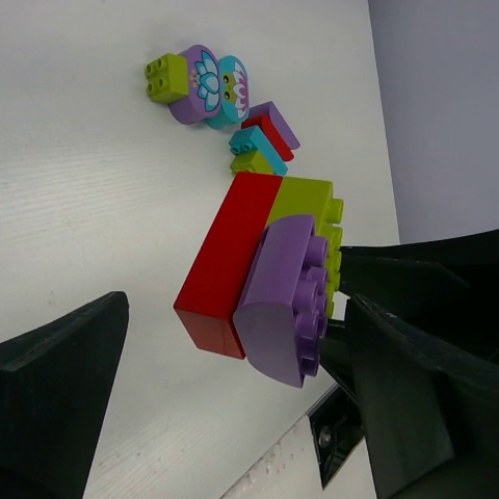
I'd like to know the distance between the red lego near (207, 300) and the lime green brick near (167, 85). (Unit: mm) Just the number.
267
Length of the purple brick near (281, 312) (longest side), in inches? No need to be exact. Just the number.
2
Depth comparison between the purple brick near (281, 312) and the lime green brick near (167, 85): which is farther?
lime green brick
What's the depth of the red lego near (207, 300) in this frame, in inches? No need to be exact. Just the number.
5
